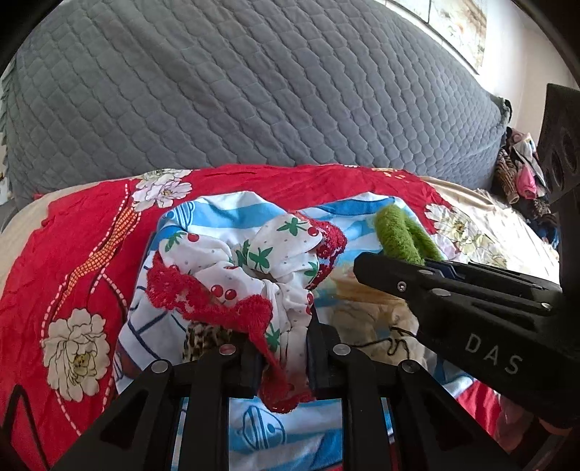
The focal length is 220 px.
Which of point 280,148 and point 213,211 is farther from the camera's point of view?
point 280,148

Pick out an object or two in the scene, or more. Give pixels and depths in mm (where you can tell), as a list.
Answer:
- red floral bedspread (73,254)
- blue striped fabric (225,214): 211 mm
- bunched cherry-print cloth (254,268): 105 mm
- green fuzzy ring (399,232)
- grey quilted headboard (254,91): 371 mm

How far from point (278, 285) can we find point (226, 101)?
1.384 ft

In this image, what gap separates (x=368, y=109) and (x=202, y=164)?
0.429m

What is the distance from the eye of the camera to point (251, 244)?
4.27 inches

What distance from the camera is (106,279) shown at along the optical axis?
0.575 feet

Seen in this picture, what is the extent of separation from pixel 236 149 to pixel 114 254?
1.087ft

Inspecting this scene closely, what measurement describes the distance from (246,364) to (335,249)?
0.075 meters

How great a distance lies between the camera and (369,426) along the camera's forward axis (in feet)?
0.139

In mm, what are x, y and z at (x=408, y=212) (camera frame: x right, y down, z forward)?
(149, -44, 243)

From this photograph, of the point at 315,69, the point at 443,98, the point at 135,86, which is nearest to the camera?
the point at 135,86

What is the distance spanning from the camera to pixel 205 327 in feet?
0.290

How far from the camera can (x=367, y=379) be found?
61 mm

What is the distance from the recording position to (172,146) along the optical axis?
0.380 metres

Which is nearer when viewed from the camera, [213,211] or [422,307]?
[422,307]

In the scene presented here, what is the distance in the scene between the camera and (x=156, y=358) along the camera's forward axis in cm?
11.1

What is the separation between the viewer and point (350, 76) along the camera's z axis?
401mm

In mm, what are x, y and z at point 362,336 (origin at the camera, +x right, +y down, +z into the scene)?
(55, 64, 149)
